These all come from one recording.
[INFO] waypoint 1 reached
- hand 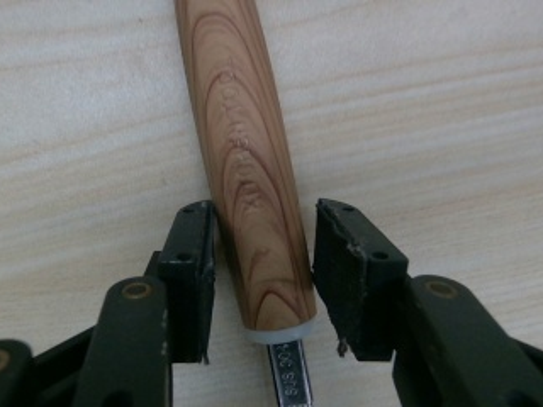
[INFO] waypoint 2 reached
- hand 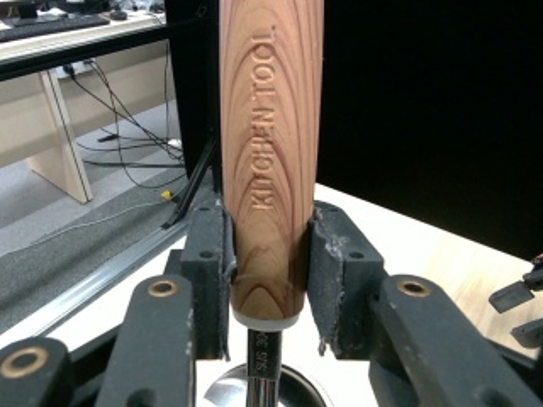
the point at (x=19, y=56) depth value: 86.0 cm
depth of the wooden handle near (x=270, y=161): 9.0 cm
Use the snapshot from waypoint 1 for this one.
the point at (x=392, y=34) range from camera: 14.0 cm
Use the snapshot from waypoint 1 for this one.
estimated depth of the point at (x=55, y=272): 13.3 cm
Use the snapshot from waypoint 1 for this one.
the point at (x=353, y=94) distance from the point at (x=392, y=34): 2.6 cm
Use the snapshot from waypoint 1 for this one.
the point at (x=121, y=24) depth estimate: 12.7 cm
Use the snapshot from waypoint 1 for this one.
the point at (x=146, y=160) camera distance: 13.4 cm
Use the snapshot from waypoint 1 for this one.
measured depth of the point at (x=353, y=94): 14.0 cm
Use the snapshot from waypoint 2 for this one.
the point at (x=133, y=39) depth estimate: 111.3 cm
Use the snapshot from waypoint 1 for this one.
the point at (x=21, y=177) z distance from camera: 12.9 cm
